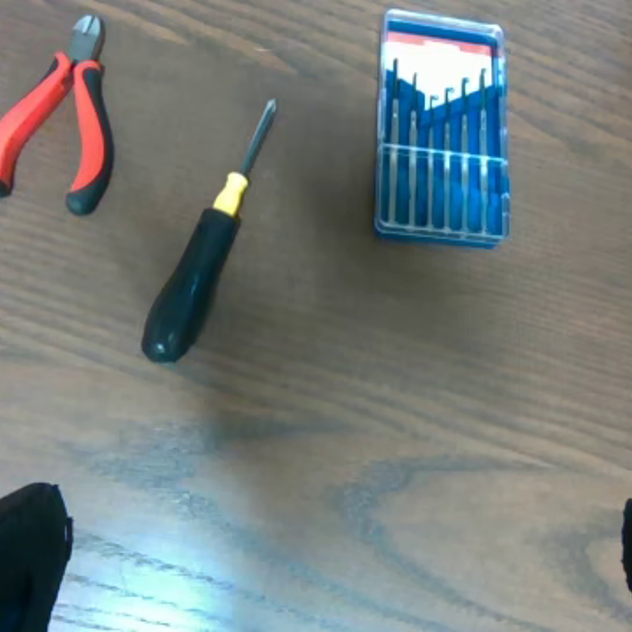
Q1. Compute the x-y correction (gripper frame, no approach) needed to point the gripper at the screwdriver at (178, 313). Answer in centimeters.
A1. It's 7.8 centimeters left and 4.1 centimeters down in the gripper's frame.

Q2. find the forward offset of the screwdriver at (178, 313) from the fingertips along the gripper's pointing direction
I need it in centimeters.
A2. That'd be 16.3 centimeters.

